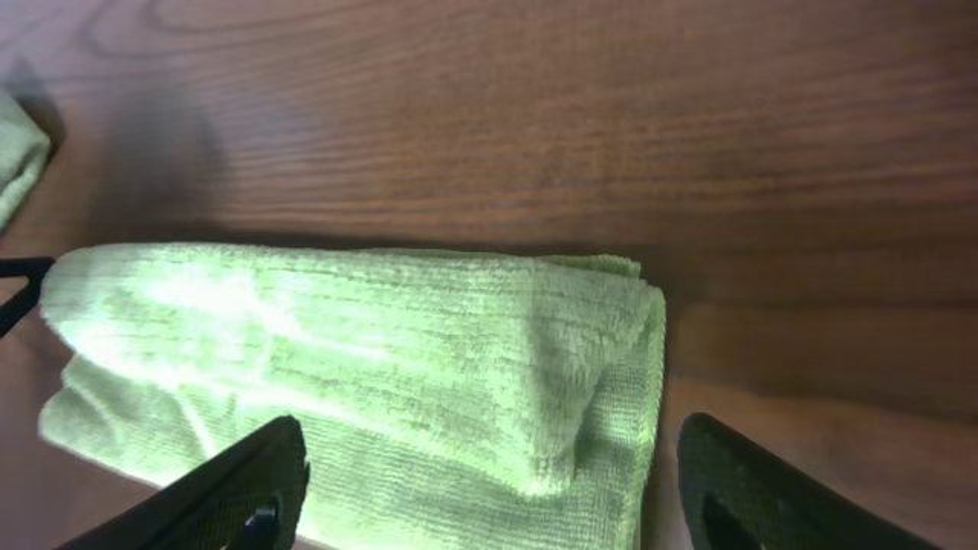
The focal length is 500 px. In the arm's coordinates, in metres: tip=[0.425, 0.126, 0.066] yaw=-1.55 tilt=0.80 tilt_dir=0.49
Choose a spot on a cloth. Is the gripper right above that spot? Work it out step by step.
Cloth: pixel (460, 367)
Spot straight below the gripper: (571, 437)
Gap right in the picture ≈ -0.037 m
Gap up in the picture ≈ 0.022 m
Picture right, in the arm's axes = (cos(yaw), sin(yaw)) = (cos(-1.55), sin(-1.55)) = (0.021, -1.000)
Picture up, in the arm's axes = (-sin(yaw), cos(yaw)) = (1.000, 0.021)
Move = gap right × picture right + gap up × picture up = -0.037 × (0.021, -1.000) + 0.022 × (1.000, 0.021) = (0.021, 0.037) m
New position = tip + move = (0.425, 0.126) + (0.021, 0.037) = (0.446, 0.163) m
Length of the move = √(0.021² + 0.037²) = 0.043 m
Lined up (within 0.02 m)? 0.043 ≥ 0.02, so no
